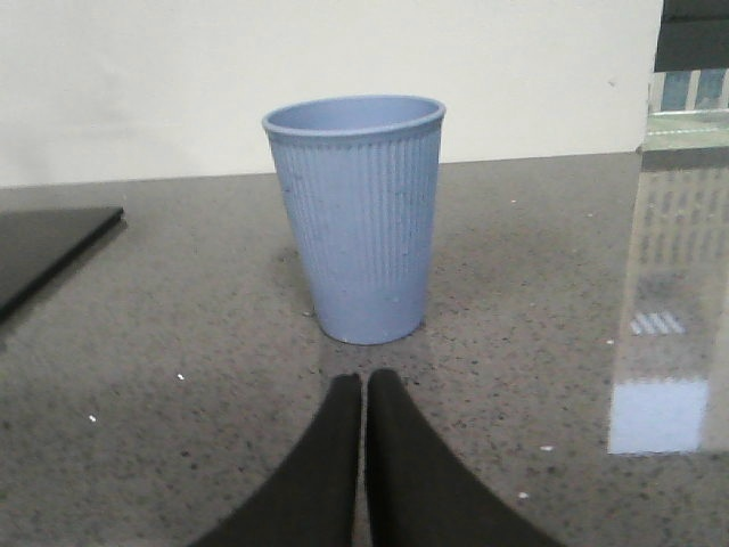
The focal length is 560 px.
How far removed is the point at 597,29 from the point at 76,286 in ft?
1.53

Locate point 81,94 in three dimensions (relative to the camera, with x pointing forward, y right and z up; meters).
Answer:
(0.540, -0.276, 0.161)

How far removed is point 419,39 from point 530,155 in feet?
0.51

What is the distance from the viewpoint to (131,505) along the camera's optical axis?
0.641 ft

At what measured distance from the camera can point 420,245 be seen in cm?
25.4

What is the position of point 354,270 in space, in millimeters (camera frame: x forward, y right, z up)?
(248, -6, -4)

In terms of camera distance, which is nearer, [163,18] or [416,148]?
[416,148]

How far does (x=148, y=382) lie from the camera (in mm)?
259

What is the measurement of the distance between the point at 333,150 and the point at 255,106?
0.36m

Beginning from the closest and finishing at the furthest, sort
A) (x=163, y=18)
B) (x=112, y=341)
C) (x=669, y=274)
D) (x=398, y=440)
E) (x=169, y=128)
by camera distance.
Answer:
(x=398, y=440)
(x=112, y=341)
(x=669, y=274)
(x=163, y=18)
(x=169, y=128)

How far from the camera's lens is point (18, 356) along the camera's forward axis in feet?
0.95

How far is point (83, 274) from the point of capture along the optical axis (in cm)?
37.6

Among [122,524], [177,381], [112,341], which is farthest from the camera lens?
[112,341]

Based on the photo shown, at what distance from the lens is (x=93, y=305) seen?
0.33 metres

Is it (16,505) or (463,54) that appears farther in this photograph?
(463,54)

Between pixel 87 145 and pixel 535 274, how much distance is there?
463mm

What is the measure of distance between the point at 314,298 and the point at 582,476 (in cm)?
14.1

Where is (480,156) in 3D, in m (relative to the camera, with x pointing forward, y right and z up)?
(0.559, 0.111, 0.105)

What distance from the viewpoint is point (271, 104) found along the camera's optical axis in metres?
0.54

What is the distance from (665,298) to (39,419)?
306 millimetres

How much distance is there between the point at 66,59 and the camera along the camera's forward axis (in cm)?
52.7

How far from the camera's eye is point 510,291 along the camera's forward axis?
1.024 feet

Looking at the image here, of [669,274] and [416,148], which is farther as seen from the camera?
[669,274]
